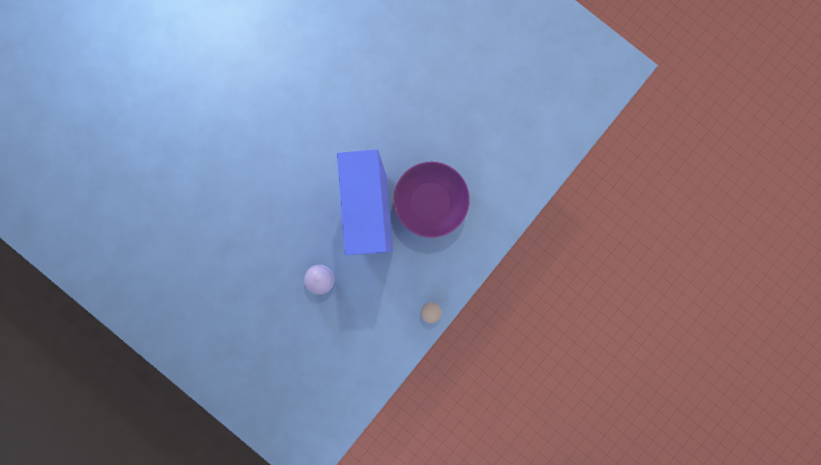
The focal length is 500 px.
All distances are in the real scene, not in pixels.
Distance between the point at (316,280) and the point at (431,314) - 22 cm
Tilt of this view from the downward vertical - 2 deg
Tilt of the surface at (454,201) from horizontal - 37 deg
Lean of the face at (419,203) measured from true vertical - 90 deg
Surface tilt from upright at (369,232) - 90 deg
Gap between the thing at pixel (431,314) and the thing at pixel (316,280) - 18 cm
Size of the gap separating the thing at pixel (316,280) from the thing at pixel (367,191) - 6 cm
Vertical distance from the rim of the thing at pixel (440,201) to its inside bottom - 5 cm
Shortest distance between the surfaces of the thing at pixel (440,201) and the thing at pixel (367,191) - 1 cm
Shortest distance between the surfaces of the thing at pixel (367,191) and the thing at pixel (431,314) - 12 cm
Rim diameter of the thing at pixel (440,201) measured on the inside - 14 cm
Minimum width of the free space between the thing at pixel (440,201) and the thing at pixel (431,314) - 13 cm
